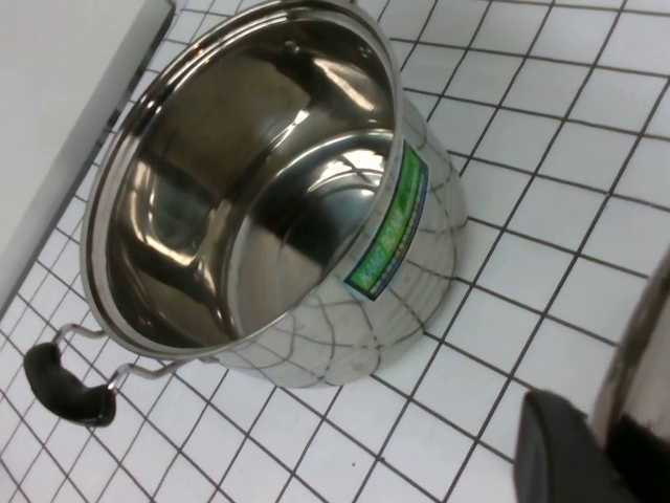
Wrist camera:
measured depth of the point at [399, 270]: 34 cm.
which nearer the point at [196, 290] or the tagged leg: Not in view.
